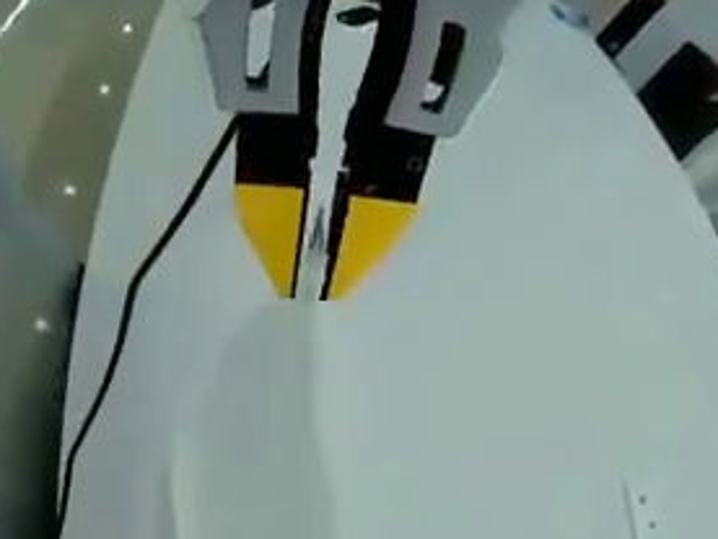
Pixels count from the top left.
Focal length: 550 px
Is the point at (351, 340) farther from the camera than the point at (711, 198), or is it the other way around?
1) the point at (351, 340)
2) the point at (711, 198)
2

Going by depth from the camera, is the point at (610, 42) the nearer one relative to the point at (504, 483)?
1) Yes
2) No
2

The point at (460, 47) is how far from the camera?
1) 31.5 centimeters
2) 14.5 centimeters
2

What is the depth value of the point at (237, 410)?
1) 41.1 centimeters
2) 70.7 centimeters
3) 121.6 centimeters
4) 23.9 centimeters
1

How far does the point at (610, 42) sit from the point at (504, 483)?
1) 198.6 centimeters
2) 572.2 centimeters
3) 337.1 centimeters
3

